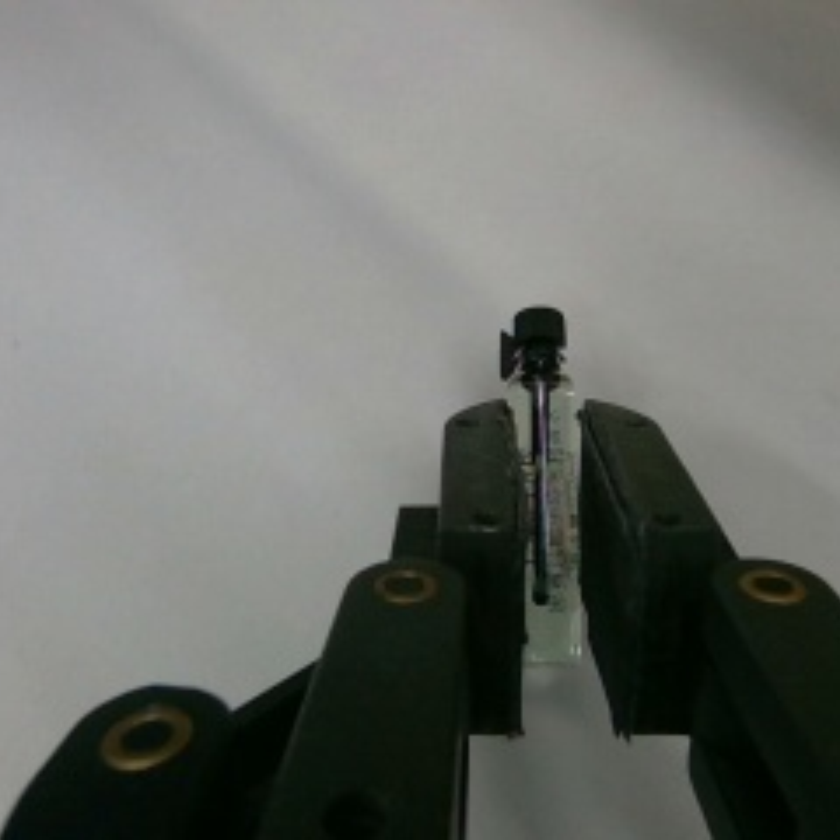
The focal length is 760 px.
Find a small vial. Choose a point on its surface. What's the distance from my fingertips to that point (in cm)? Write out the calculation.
Where the fingertips would meet: pixel (541, 478), depth ≈ 11.2 cm
Small vial: pixel (530, 351), depth ≈ 9.3 cm
Ahead = object depth - fingertip depth = 9.3 - 11.2 = -1.9 cm
Right of the fingertips ≈ -0.3 cm
Down from the fingertips ≈ -1.7 cm
Straight-line distance = sqrt(ahead^2 + right^2 + down^2) = sqrt((-1.9)^2 + (-0.3)^2 + (-1.7)^2) = 2.6 cm
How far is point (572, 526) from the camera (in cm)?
9.0
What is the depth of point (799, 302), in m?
0.13
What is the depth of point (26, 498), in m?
0.13
